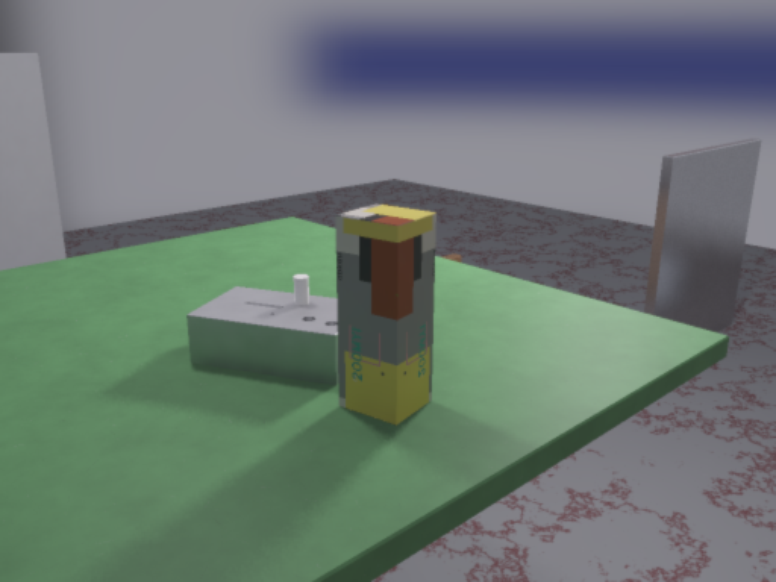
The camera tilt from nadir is 72°.
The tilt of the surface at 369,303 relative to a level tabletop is 90°.
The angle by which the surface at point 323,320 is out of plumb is 88°.
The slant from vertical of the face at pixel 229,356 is 0°.
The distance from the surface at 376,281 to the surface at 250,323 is 189mm.
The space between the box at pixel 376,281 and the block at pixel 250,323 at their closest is 31mm.
